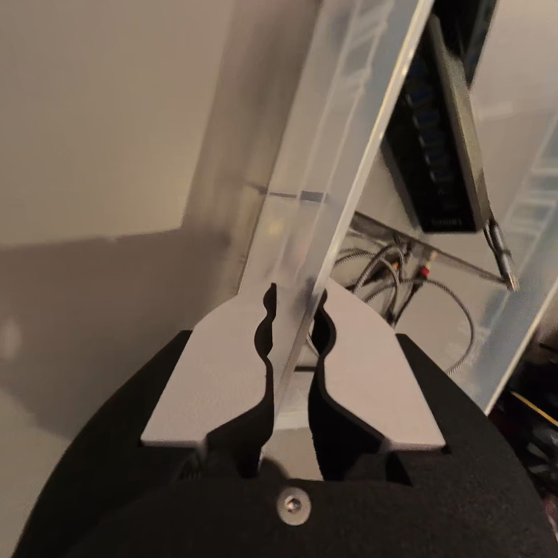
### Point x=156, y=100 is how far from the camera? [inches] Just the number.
6.2

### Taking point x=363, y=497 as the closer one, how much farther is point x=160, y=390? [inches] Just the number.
1.1

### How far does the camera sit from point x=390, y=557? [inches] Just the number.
1.6

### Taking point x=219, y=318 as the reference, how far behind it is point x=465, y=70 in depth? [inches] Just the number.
2.1

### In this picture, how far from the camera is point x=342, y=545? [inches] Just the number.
1.6

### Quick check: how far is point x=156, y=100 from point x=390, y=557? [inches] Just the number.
7.6

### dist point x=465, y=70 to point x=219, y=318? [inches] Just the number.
7.0

